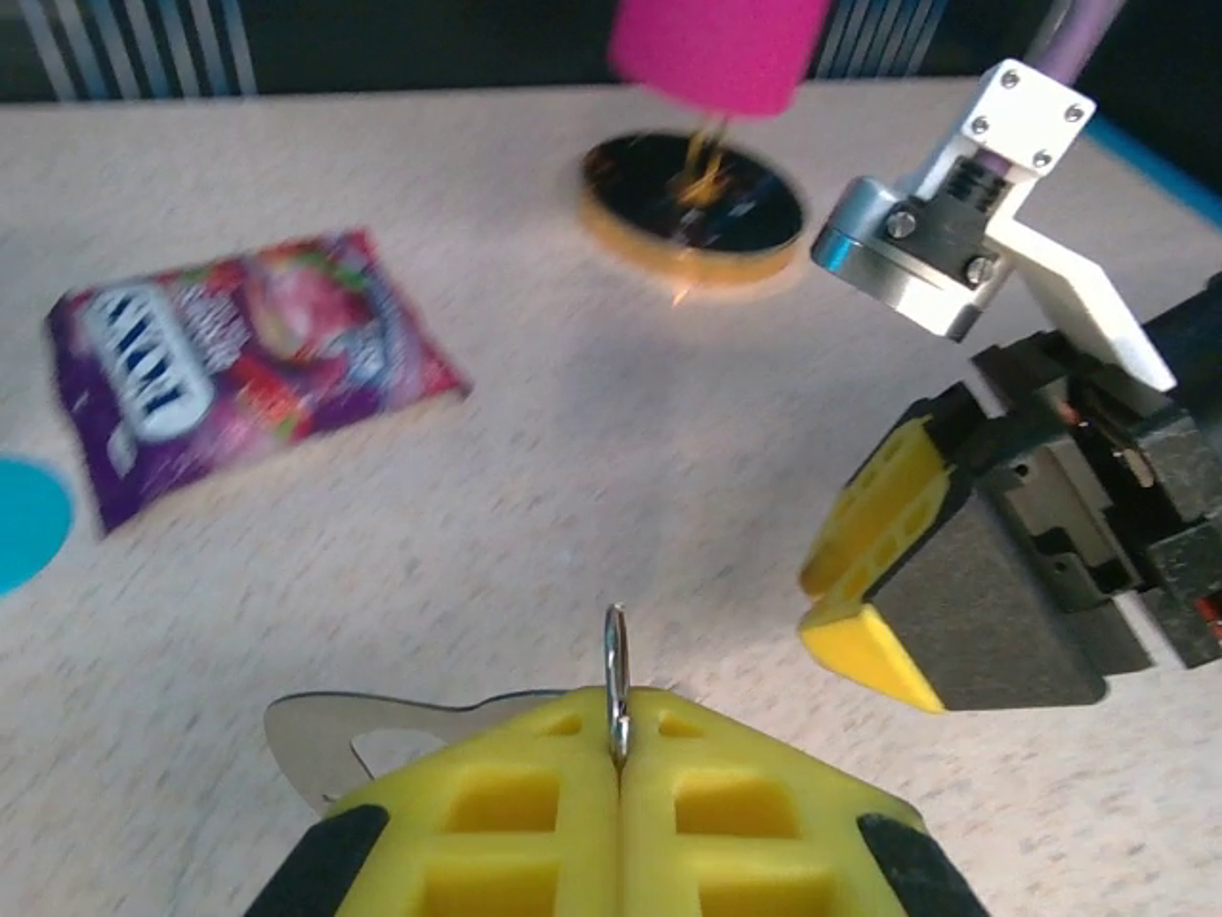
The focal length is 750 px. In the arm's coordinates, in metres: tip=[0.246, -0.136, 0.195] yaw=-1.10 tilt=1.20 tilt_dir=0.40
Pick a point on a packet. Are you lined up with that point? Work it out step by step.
Packet: pixel (193, 371)
Spot straight below the gripper: below the picture
Offset right in the picture ≈ -0.162 m
Offset up in the picture ≈ 0.202 m
Picture right, in the arm's axes = (cos(yaw), sin(yaw)) = (cos(-1.10), sin(-1.10)) = (0.454, -0.891)
Picture up, in the arm's axes = (-sin(yaw), cos(yaw)) = (0.891, 0.454)
Move = offset right × picture right + offset up × picture up = -0.162 × (0.454, -0.891) + 0.202 × (0.891, 0.454) = (0.106, 0.236) m
Goal = tip + move = (0.246, -0.136) + (0.106, 0.236) = (0.352, 0.100) m
Distance to move = √(0.106² + 0.236²) = 0.259 m
Lined up (within 0.02 m)? 0.259 ≥ 0.02, so no
